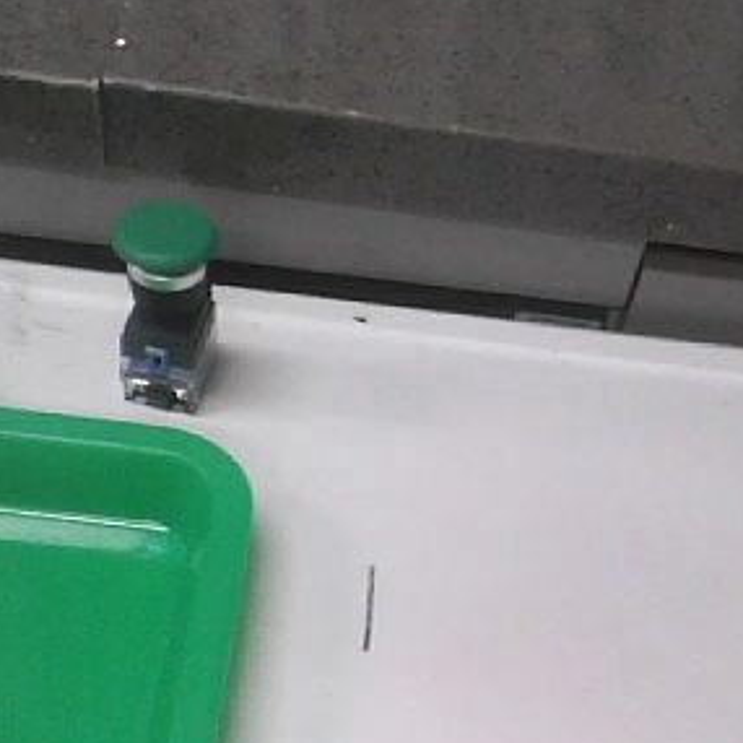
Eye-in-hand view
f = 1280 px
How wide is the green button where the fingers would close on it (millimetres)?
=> 37
